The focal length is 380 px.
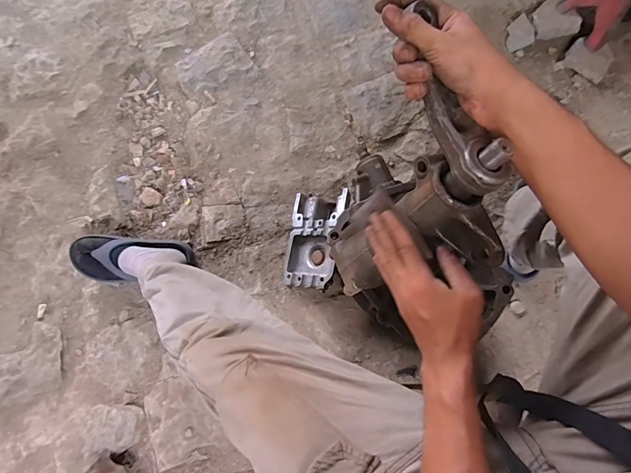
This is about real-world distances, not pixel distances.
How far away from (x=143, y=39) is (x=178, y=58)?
126mm

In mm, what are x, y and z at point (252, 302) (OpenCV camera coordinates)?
(-107, 113, 639)

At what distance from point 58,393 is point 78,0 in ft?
3.567

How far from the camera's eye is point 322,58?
104.2 centimetres

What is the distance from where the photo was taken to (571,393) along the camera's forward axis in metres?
0.390

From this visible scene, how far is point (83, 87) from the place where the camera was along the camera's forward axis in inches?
40.61

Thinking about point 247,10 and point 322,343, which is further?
point 247,10

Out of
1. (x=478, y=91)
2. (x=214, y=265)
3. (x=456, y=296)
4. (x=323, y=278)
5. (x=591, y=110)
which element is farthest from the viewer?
(x=591, y=110)

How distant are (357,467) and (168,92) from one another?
3.314 feet

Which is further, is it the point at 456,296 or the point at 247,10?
the point at 247,10

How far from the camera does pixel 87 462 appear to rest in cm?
74.6

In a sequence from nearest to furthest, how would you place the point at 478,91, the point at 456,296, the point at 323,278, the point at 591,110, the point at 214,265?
the point at 478,91 → the point at 456,296 → the point at 323,278 → the point at 214,265 → the point at 591,110

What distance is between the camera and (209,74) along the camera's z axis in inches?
39.80

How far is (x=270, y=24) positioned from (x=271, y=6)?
6.7 centimetres

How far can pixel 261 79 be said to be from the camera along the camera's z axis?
1017 millimetres

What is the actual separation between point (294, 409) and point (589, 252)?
0.312 m

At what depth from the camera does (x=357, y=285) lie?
0.519 meters

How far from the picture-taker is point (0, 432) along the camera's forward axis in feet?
2.598

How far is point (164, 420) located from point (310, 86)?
85.9cm

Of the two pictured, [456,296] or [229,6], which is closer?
[456,296]

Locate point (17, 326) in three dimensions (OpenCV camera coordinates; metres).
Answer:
(-0.677, 0.204, 0.854)

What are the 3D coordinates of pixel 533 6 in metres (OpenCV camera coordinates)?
(0.616, -0.651, 1.064)

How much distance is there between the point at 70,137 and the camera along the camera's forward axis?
3.200ft
